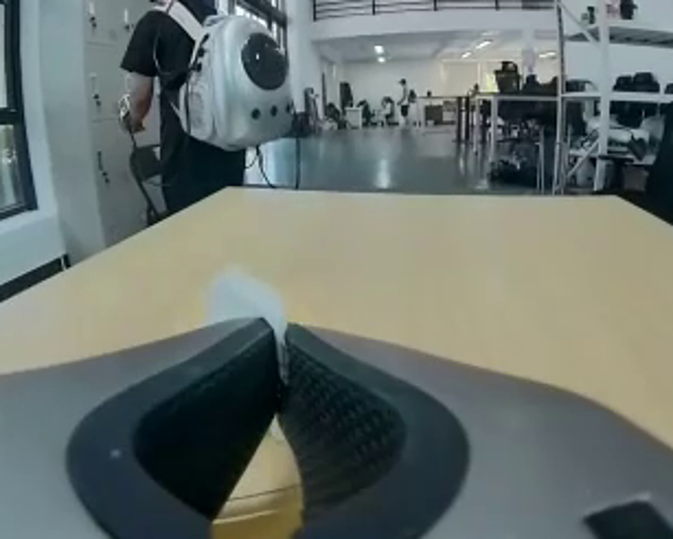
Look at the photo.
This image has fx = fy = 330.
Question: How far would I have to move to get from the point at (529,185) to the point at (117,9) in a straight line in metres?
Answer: 3.00 m

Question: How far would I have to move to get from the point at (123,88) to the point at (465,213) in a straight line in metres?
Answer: 1.93 m

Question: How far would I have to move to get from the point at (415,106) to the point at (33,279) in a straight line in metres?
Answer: 4.76 m

